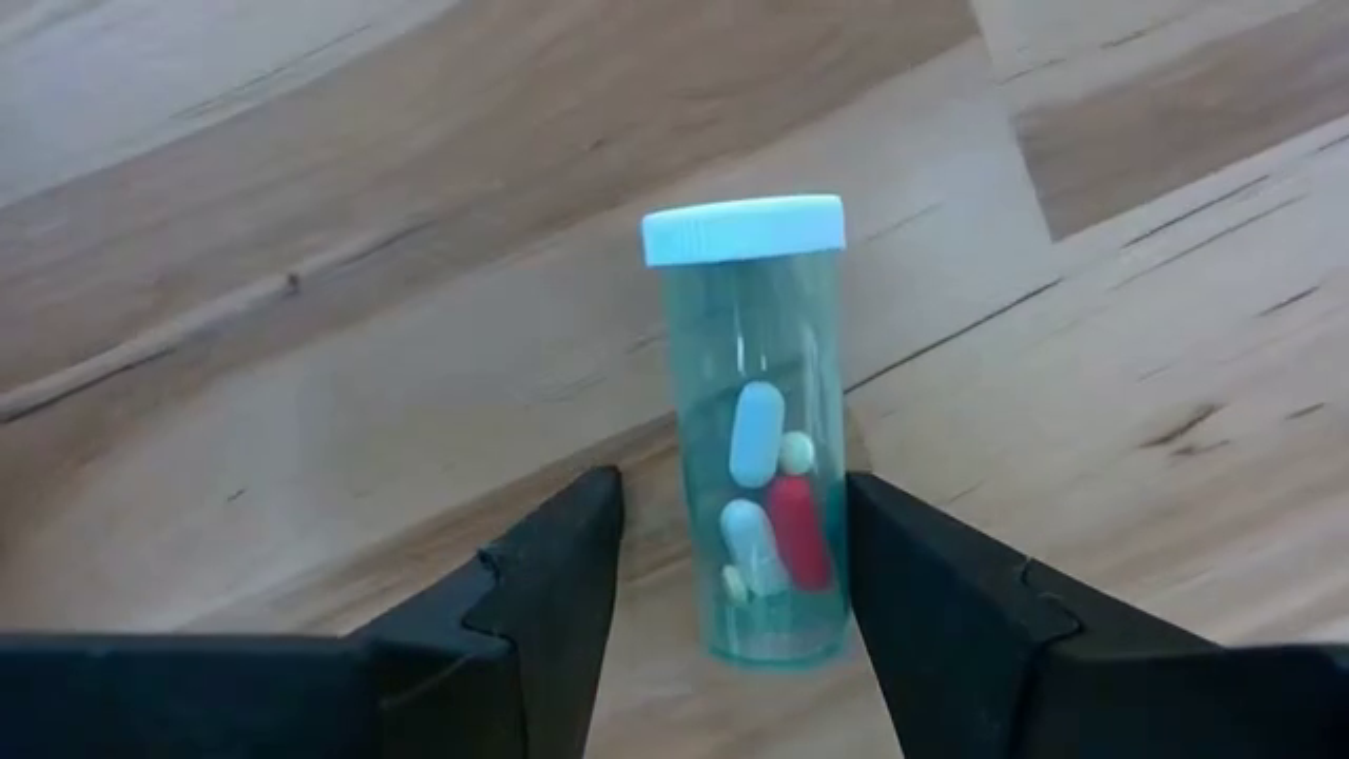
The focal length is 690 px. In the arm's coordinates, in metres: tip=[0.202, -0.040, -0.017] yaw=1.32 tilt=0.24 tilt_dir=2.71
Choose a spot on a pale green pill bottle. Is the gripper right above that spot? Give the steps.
Pale green pill bottle: at (753, 422)
Spot straight below the gripper: (742, 504)
Error right in the image ~ 0.001 m
Error up in the image ~ 0.014 m
Image right, in the arm's axes = (cos(yaw), sin(yaw)) = (cos(1.32), sin(1.32)) = (0.248, 0.969)
Image up, in the arm's axes = (-sin(yaw), cos(yaw)) = (-0.969, 0.248)
Move = error right * image right + error up * image up = 0.001 * (0.248, 0.969) + 0.014 * (-0.969, 0.248) = (-0.013, 0.004) m
Target = tip + move = (0.202, -0.040) + (-0.013, 0.004) = (0.189, -0.036) m
Length of the move = sqrt((-0.013)**2 + 0.004**2) = 0.014 m
Lined up (within 0.02 m)? 0.014 < 0.02, so yes
